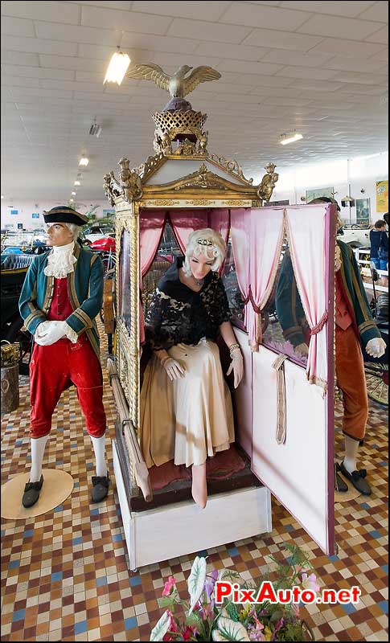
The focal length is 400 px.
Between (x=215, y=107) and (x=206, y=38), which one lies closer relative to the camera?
(x=206, y=38)

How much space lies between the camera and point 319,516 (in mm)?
1142

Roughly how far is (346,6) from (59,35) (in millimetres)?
533

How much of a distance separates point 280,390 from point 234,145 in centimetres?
437

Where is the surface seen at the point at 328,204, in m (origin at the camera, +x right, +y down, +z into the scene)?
(0.34, -0.30, 1.01)

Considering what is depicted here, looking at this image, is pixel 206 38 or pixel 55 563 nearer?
pixel 206 38

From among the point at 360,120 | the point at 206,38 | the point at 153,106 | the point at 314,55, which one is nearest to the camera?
the point at 206,38

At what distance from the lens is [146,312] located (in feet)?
6.21

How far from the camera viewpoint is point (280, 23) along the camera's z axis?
26.1 inches

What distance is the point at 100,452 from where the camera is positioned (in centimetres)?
209

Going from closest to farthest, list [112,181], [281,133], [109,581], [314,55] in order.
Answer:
[314,55] → [109,581] → [112,181] → [281,133]

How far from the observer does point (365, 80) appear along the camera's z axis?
3.82 feet

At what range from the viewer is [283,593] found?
0.84m

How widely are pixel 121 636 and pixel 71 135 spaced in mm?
4549

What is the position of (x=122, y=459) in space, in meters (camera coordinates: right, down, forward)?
(-0.34, 0.66, 1.90)

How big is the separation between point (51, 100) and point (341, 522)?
96.5 inches

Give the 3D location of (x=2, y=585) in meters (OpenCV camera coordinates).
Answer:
(-0.35, 0.48, 0.72)

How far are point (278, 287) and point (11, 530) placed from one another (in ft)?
3.69

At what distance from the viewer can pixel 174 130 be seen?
1.54 meters

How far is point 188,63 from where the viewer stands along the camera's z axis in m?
1.17

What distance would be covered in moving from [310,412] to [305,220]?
1.83 feet

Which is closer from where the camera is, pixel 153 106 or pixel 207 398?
pixel 207 398

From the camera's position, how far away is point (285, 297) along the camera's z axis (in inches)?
51.4
